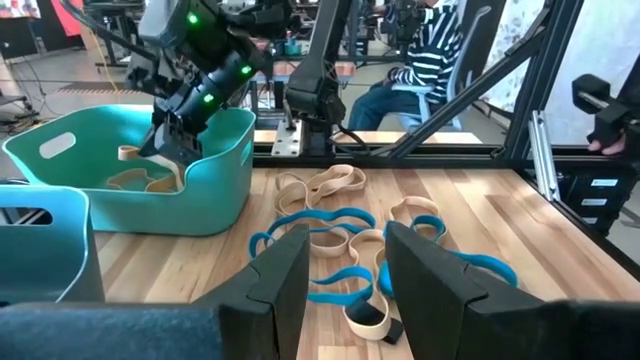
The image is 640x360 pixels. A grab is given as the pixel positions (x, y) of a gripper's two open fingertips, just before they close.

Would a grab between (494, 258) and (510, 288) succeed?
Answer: No

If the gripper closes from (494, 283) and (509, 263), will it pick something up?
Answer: Yes

